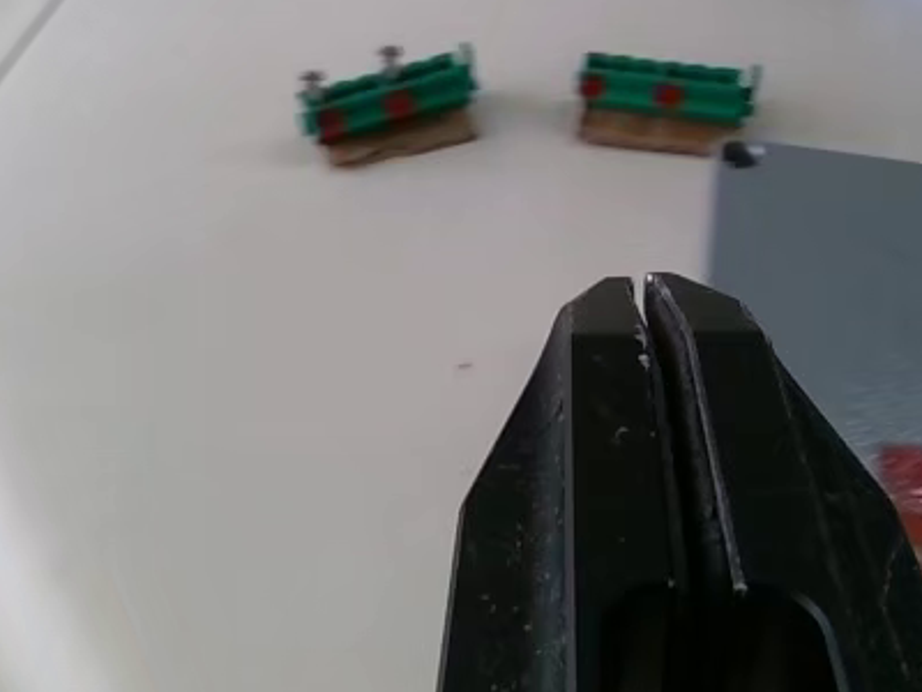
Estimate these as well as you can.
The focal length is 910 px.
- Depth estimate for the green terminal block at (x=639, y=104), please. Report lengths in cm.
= 25.8
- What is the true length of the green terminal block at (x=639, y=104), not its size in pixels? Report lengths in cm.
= 4.7
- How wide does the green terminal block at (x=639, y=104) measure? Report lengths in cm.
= 2.5
